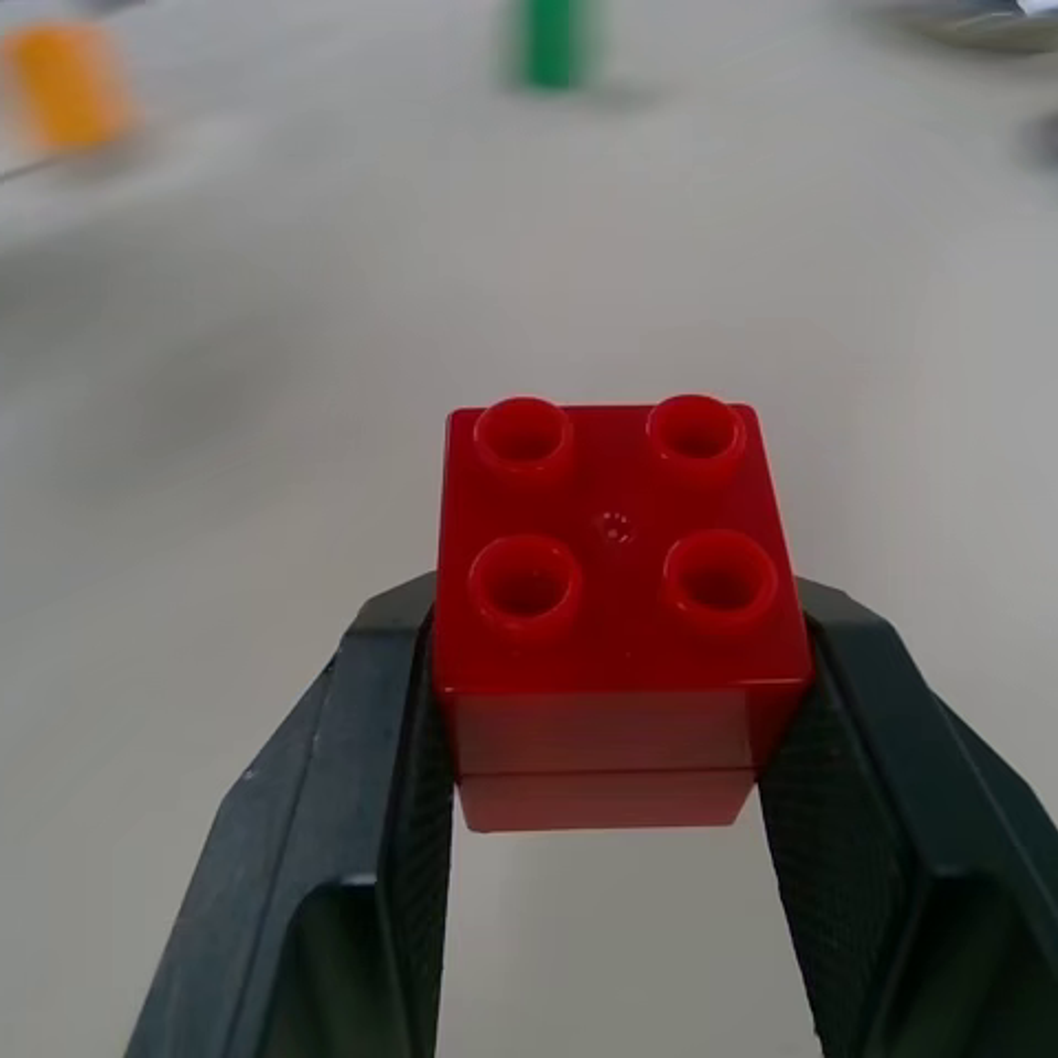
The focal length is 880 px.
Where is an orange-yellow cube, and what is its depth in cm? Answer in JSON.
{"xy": [60, 84], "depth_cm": 36.2}
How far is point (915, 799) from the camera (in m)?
0.060
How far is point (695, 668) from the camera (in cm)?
7.2
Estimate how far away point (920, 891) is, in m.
0.058
